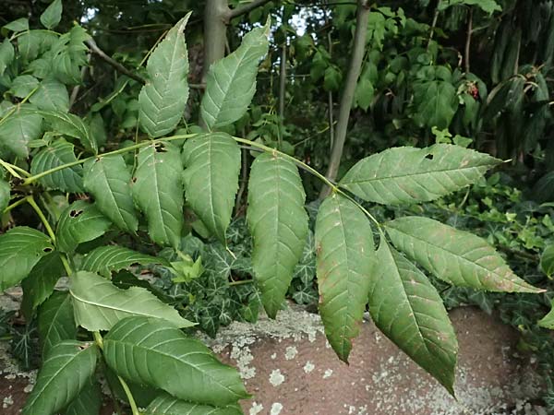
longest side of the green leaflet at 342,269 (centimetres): 10.0
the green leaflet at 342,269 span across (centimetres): 3.3
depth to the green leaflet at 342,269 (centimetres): 49.3
